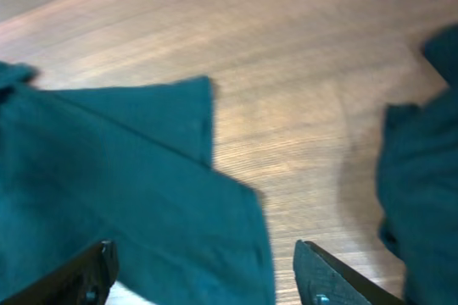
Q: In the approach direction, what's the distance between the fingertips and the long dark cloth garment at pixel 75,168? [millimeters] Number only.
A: 266
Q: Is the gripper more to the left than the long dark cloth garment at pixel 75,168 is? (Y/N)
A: N
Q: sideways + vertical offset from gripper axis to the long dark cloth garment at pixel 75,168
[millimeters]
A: 184 to the left; 109 down
